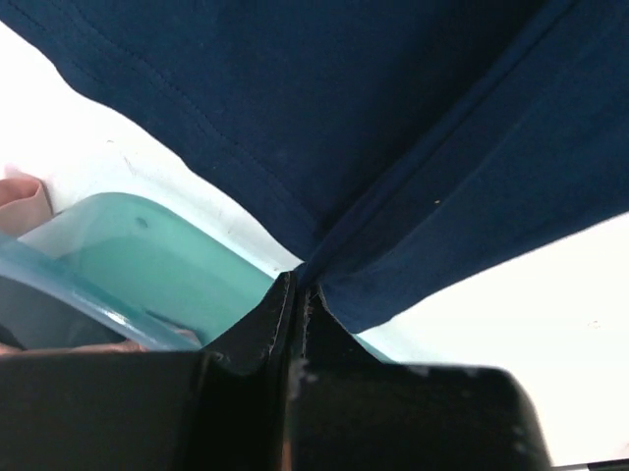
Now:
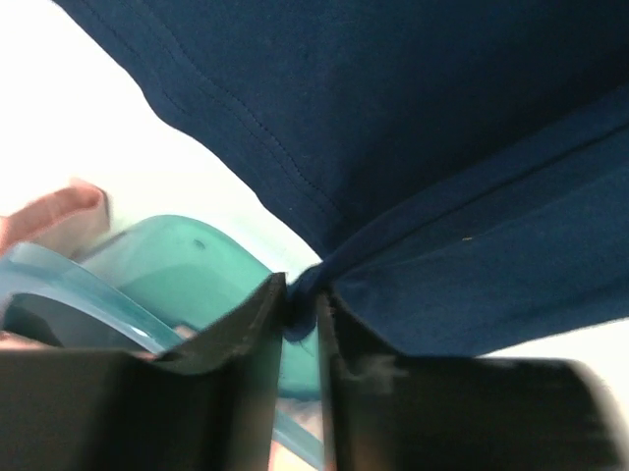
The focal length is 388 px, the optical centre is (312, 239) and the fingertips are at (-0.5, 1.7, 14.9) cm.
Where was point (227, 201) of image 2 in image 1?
[157, 170]
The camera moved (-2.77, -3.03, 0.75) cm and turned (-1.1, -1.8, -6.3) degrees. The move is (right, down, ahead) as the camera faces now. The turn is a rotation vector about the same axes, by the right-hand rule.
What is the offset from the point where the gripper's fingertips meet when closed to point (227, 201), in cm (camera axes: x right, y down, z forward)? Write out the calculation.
Same point in image 1: (157, 170)
Lens distortion: small
Without the rotation = (157, 170) rotated by (1.1, 1.8, 6.3) degrees = (179, 147)
Disparity in y = 147 - 201 = -54 px
Pixels from centre = 147 - 239 = -92 px
Depth = (focal length * move down - pixels from centre * move ahead) / disparity = (388 * (-3.03) - (-92) * 0.75) / (-54) = (-1175.64 - (-69)) / (-54) = -1106.64 / (-54) = 20.5 cm
Right of the camera = (x - centre x) * depth / focal length = (227 - 312) * 20.5 / 388 = -4.5 cm
Down from the camera = (y - centre y) * depth / focal length = (201 - 239) * 20.5 / 388 = -2.0 cm
From the fingertips = (right, down, depth) - fingertips = (-4.5, -2.0, 20.5) - (-0.5, 1.7, 14.9) = (-4.0, -3.7, 5.6) cm
If I closed now, would that point be between the fingertips? no
